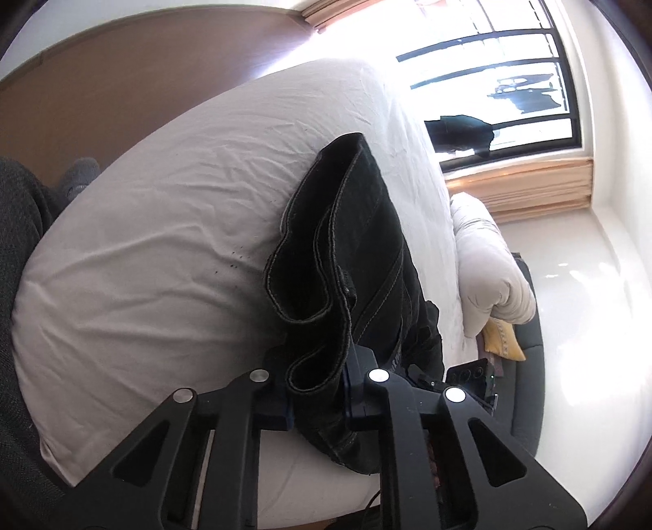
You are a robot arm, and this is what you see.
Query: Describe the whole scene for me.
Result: A black gripper is over a bed with a white sheet, where a dark garment with visible stitching lies bunched up. Beyond the bed are a white bundle of bedding, a yellow cushion, a grey seat and a bright window with dark bars. Part of a person in dark grey clothing is visible at the left edge.
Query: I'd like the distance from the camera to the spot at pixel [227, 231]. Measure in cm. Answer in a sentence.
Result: The photo places the spot at pixel [227, 231] at a depth of 10.9 centimeters.
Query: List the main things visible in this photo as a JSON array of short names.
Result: ["black gripper", "dark garment", "bed with white sheet", "white bedding bundle", "yellow cushion", "grey seat", "window", "person's leg"]
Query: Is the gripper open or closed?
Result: The gripper is open.
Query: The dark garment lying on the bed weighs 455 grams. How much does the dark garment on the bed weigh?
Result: It weighs 455 grams.
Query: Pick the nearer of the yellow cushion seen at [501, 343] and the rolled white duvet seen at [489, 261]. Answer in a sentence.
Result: Of the yellow cushion seen at [501, 343] and the rolled white duvet seen at [489, 261], the lower depth value goes to the rolled white duvet.
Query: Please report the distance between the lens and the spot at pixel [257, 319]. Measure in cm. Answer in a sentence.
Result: The depth at the spot at pixel [257, 319] is 12.1 centimeters.
